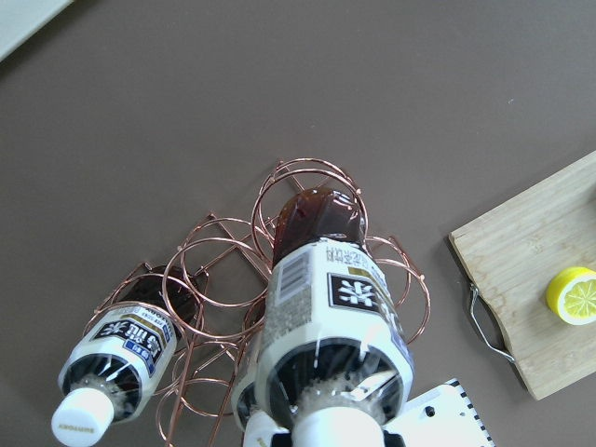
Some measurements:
I want to know how far the surface at x=340, y=387 is from the camera.
Answer: 14.6 cm
Can you tell if the surface at x=492, y=300 is more than 35 cm away from the camera?
Answer: Yes
Estimate the distance that separates the surface at x=492, y=300 and the surface at x=513, y=106.
Answer: 19.9 cm
which one closer to camera, the surface at x=64, y=126 or the surface at x=323, y=249?
Answer: The surface at x=323, y=249
Let me know the depth of the surface at x=513, y=106.
Answer: 41.3 cm
Kindly provide the distance between the surface at x=522, y=221 and the surface at x=323, y=249.
Answer: 30.7 cm
